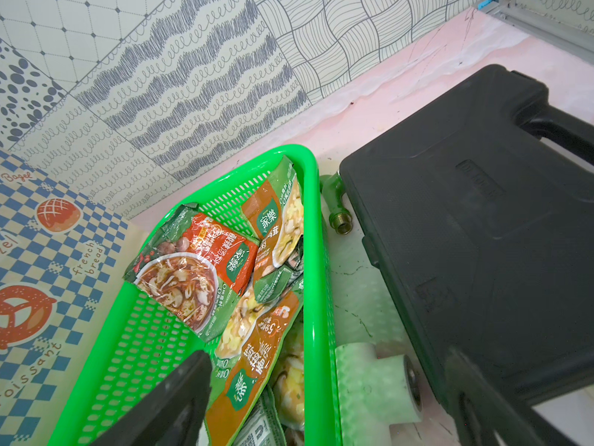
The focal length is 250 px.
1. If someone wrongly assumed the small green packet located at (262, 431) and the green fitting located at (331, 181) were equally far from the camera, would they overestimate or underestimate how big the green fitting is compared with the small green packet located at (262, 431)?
underestimate
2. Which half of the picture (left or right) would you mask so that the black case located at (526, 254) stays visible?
left
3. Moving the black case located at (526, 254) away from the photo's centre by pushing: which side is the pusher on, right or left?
left
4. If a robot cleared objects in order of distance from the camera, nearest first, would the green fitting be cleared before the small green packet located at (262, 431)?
no
